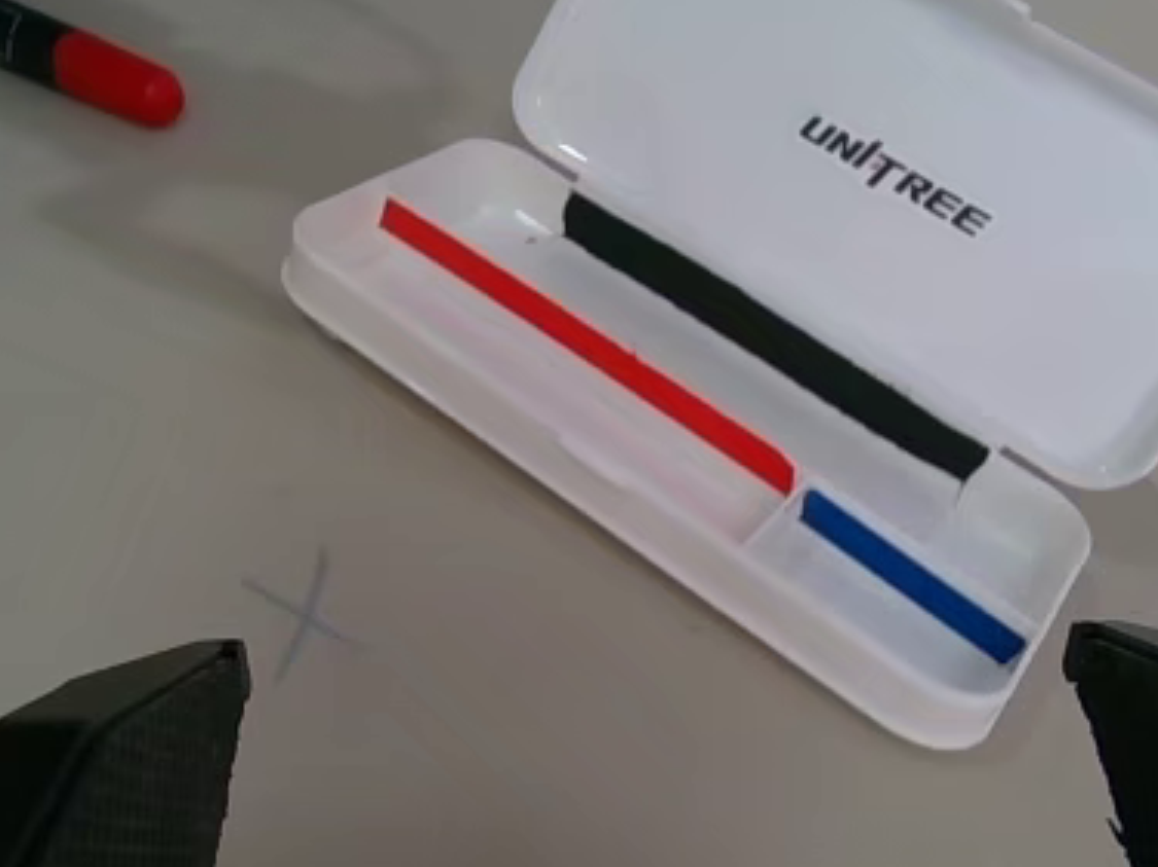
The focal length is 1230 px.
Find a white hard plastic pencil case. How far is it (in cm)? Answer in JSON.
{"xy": [850, 263], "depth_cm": 31.6}
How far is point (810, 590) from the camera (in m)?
0.267
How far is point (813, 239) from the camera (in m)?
0.319
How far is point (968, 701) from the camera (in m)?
0.244
